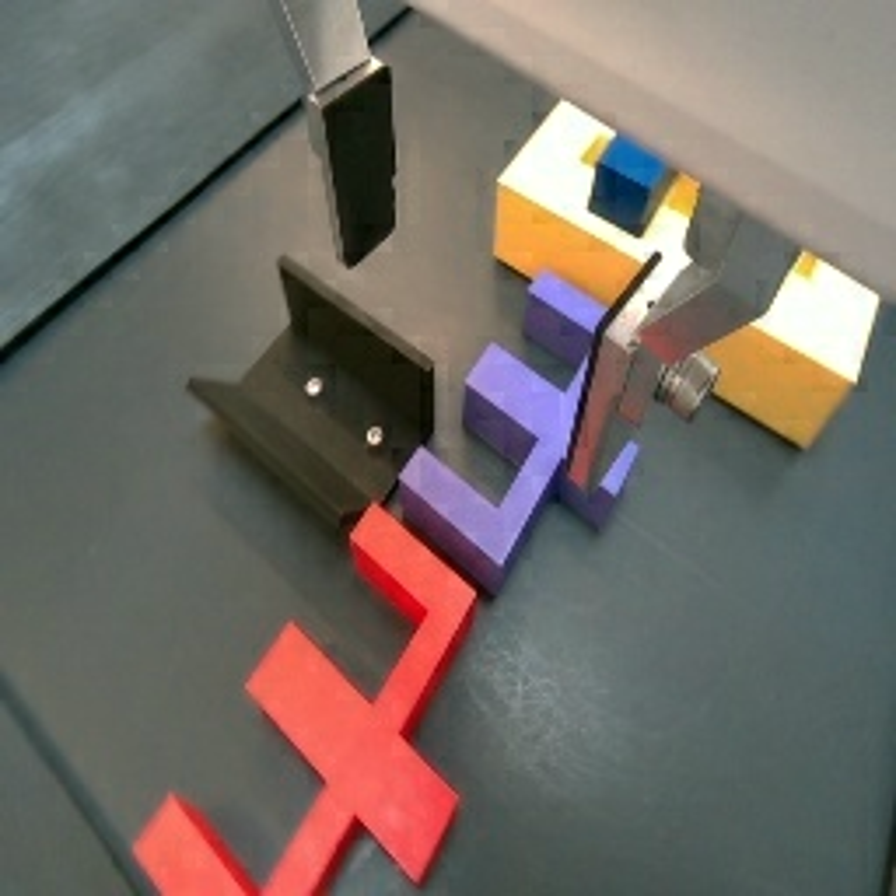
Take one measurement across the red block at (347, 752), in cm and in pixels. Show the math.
Real size ≈ 10.0 cm
Opposite edges: (249, 685), (448, 821)
Size in pixels = √((448 - 249)² + (821 - 685)²) = 241 px
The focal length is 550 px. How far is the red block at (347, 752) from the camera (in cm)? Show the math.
Distance = focal length · real size / size in pixels = 550 · 10.0 / 241 = 22.8 cm
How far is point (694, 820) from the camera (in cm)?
25.3
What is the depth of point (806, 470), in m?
0.335
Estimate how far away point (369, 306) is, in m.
0.397
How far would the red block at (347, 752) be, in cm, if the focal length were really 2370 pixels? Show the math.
Distance = focal length · real size / size in pixels = 2370 · 10.0 / 241 = 98.3 cm
